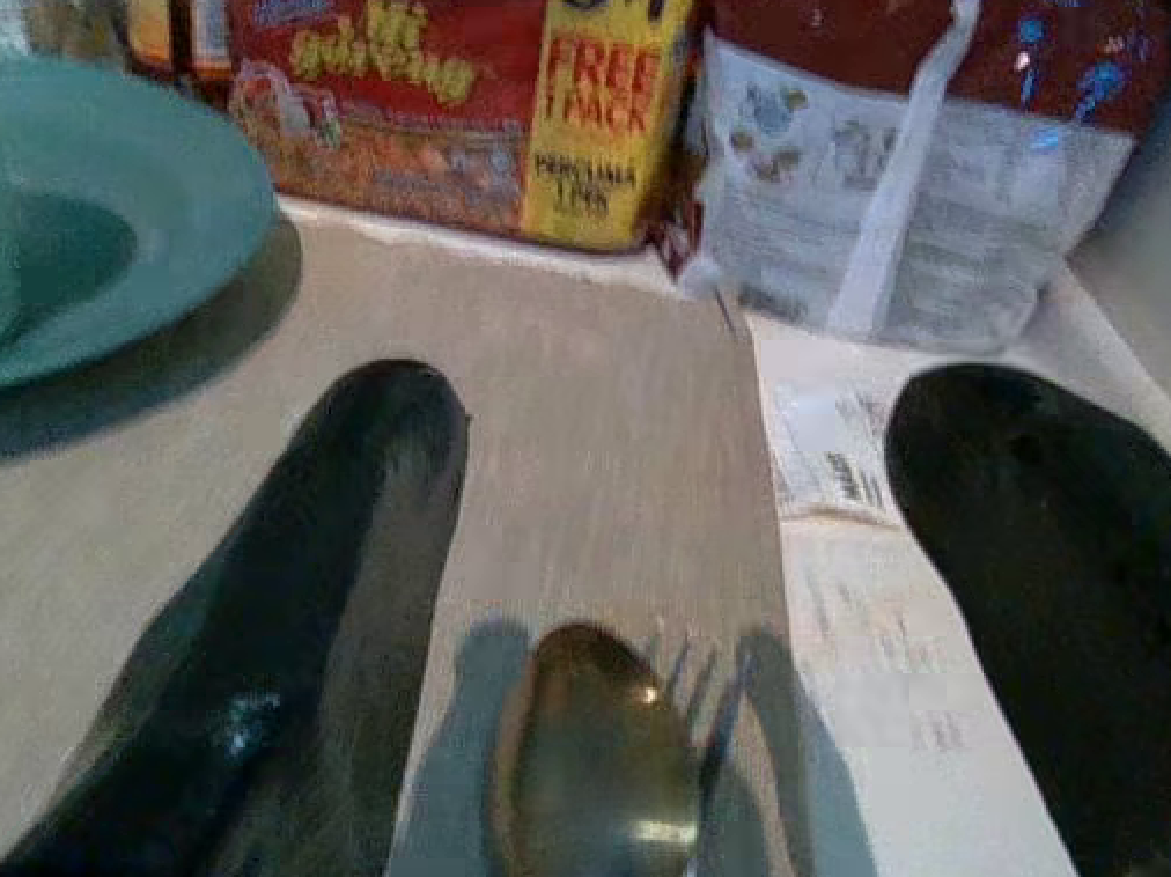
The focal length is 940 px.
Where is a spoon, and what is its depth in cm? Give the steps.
Location: (588, 785)
Endpoints: (494, 760), (693, 760)
Apparent span = 693 - 494 = 199 px
Actual span ~ 3.8 cm
Depth = focal length * actual span / apparent span = 940 * 3.8 / 199 = 17.9 cm
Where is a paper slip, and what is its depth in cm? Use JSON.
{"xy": [868, 549], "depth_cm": 25.4}
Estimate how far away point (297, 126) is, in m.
0.357
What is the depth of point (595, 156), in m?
0.352
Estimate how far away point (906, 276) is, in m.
0.341
